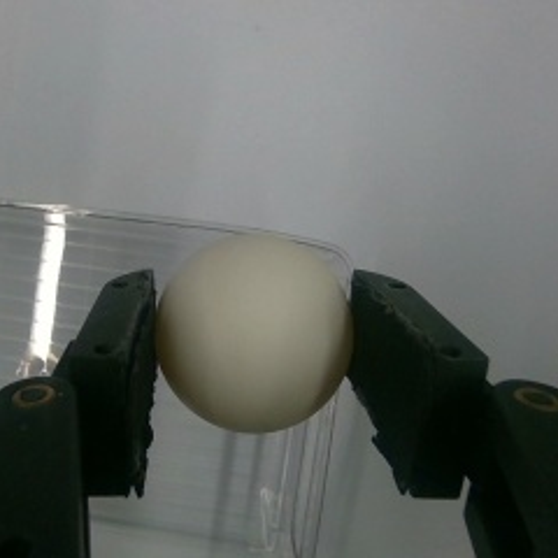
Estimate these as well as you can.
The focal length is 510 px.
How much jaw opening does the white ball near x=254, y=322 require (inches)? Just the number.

1.3

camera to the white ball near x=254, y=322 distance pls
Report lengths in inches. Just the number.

3.1

